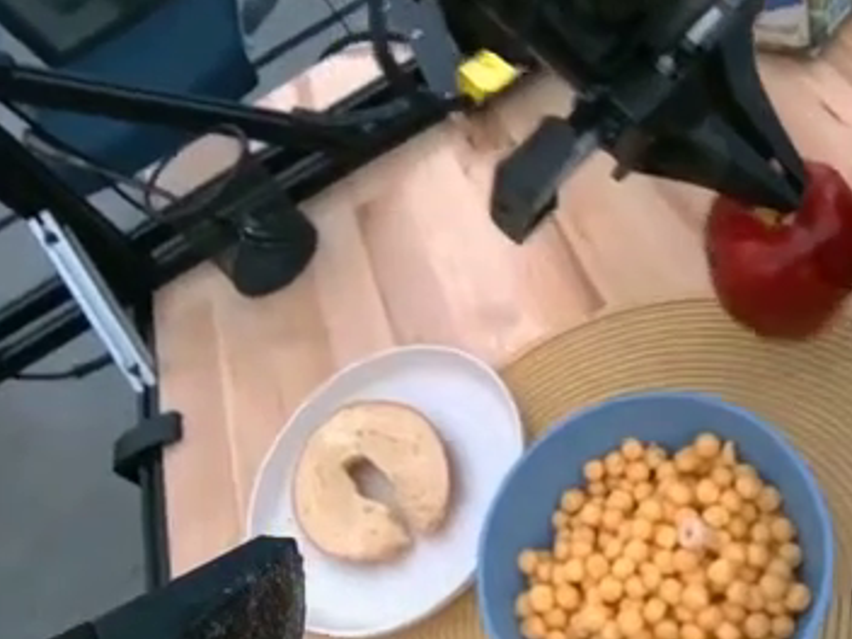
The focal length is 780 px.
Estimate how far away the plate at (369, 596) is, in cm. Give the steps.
True size ~ 18.9 cm
Opposite edges: (323, 633), (434, 347)
Apparent size = sqrt((434 - 323)**2 + (633 - 347)**2) = 307 px
Distance from the camera = focal length * true size / apparent size = 780 * 18.9 / 307 = 48.0 cm
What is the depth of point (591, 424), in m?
0.379
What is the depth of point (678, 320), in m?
0.466
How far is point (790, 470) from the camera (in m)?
0.334
